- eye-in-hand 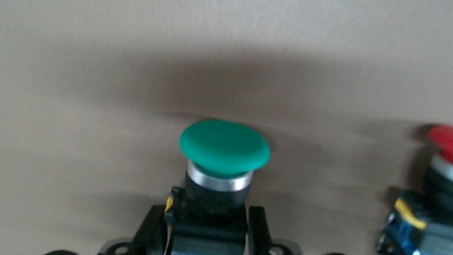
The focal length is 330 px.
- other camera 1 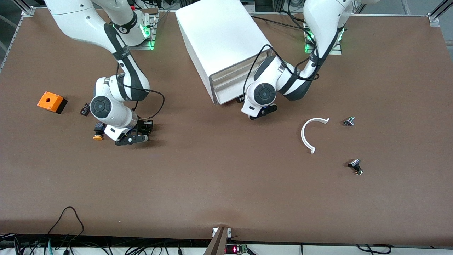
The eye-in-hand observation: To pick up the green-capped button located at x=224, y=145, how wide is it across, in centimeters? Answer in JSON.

{"answer_cm": 3.8}

